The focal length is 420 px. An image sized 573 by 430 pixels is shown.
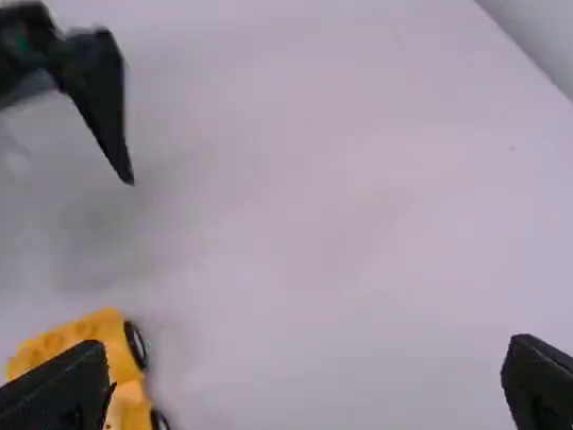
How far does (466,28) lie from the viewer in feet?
1.30

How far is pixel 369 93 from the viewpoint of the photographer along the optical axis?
0.34 meters

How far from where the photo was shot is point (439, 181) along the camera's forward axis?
30.5 centimetres

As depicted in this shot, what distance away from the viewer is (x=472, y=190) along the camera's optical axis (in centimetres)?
30.3

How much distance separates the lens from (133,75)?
337 mm

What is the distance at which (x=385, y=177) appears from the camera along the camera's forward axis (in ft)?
1.00

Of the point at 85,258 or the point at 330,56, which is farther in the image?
the point at 330,56

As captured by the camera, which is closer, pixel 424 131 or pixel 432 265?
pixel 432 265

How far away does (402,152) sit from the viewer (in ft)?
1.03

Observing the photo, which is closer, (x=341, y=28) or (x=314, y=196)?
(x=314, y=196)

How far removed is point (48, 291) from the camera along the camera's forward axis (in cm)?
25.1

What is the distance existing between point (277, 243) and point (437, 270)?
106 mm

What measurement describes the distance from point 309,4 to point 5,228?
317mm

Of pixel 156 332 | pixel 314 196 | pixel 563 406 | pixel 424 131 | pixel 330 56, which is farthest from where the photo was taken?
pixel 330 56

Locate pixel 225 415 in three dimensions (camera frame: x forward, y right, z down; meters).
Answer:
(0.224, -0.032, 0.107)

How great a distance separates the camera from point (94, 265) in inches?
10.24

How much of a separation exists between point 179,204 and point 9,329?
11.8 centimetres

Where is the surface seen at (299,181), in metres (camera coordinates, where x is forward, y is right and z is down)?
(0.298, 0.009, -0.024)

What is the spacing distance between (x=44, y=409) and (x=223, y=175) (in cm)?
22.9

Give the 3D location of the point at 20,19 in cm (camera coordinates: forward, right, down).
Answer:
(17.2, -10.8, -8.0)

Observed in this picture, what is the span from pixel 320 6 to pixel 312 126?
0.495ft

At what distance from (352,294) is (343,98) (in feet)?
0.54

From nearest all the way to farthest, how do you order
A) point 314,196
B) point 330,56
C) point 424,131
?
point 314,196, point 424,131, point 330,56
